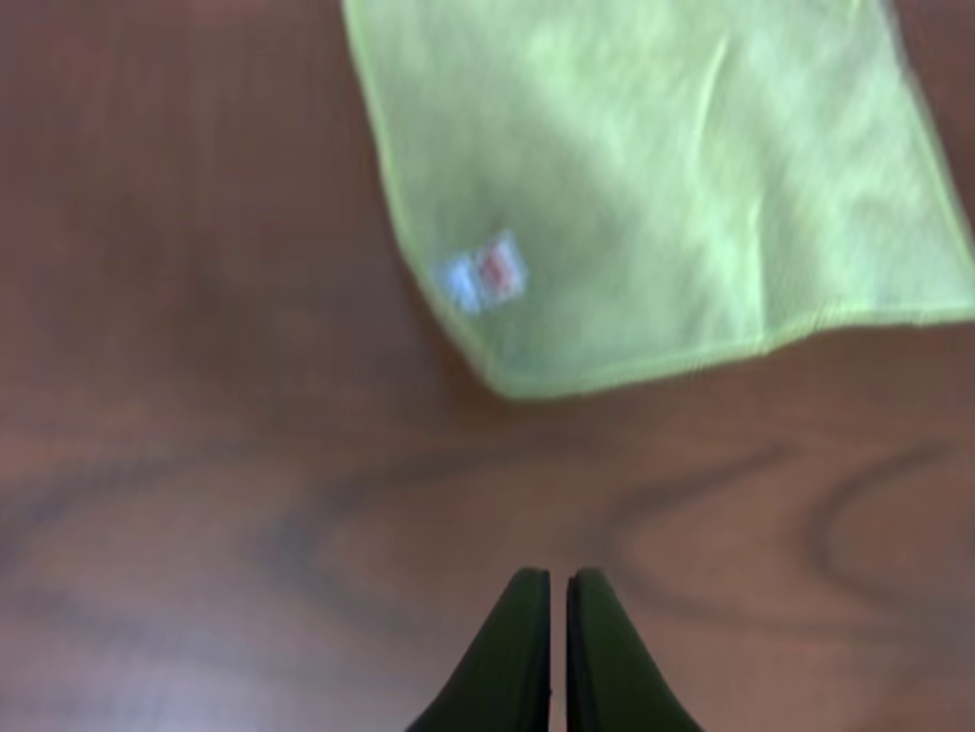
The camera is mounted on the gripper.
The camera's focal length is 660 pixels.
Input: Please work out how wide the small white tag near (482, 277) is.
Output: It's about 2.3 cm across.
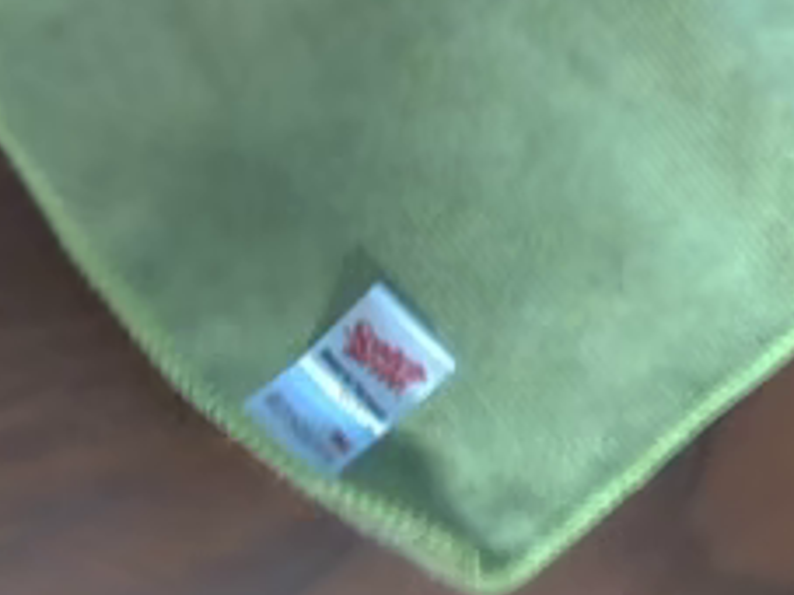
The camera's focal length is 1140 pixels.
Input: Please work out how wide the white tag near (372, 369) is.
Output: It's about 2.0 cm across.
